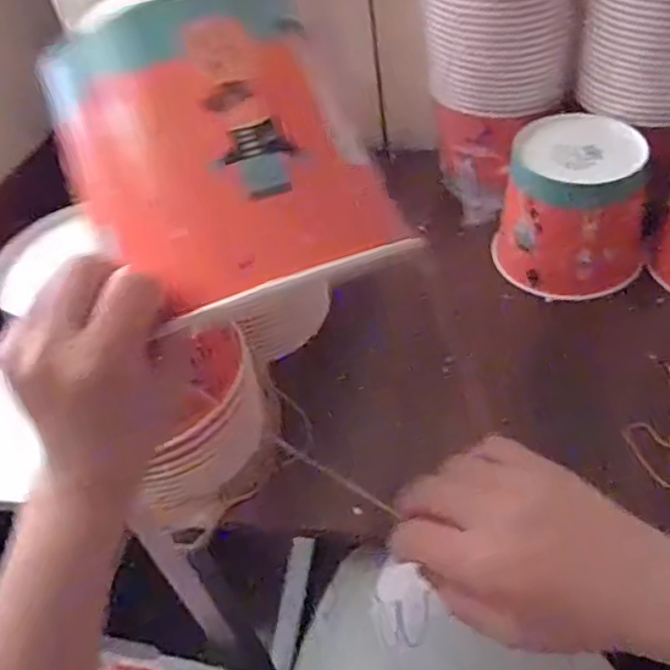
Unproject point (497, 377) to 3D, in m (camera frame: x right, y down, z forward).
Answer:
(0.167, 0.041, 0.688)

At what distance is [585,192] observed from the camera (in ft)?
2.12

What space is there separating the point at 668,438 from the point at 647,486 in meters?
0.05

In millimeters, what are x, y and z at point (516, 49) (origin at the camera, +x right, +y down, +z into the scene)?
(202, -316, 734)

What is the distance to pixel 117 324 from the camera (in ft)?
0.92

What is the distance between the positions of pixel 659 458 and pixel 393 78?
2.056 ft

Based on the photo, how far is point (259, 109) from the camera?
0.30m

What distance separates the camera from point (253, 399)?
64.5cm

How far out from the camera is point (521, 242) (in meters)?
0.74

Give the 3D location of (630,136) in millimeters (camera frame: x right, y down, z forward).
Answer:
(315, -213, 699)

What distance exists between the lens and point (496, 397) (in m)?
0.67

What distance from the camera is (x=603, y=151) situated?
68.9 centimetres

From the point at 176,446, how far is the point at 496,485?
335 millimetres

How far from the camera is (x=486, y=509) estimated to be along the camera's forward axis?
30.8 cm

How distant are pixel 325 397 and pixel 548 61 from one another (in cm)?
44.7

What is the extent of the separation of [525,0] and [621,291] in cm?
32.7

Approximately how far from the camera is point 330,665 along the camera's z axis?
61.2 cm

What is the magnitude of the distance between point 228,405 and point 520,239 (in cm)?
36.7
